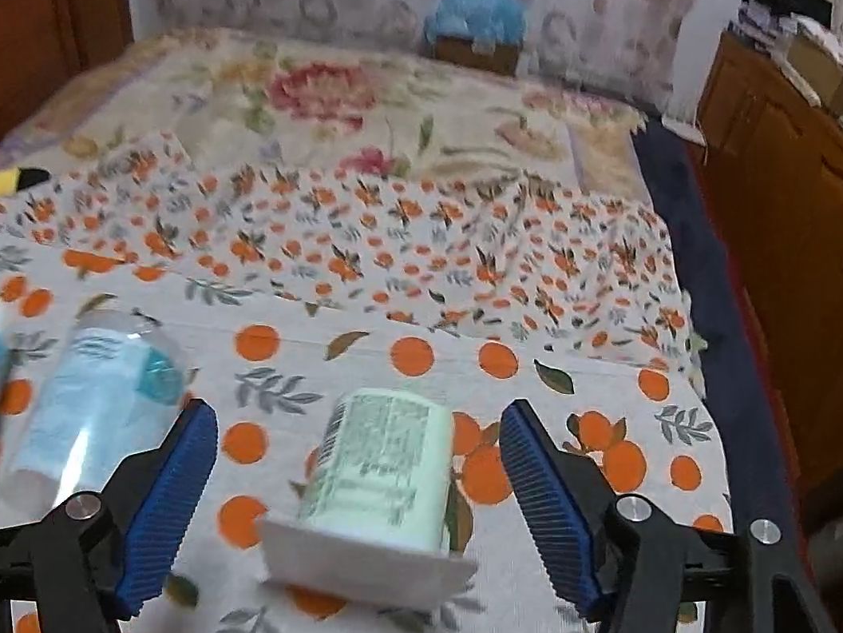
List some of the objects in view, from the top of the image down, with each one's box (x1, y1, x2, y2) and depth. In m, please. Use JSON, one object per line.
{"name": "cardboard box", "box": [433, 35, 520, 77], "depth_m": 1.540}
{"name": "light green bottle", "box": [299, 388, 453, 551], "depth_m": 0.140}

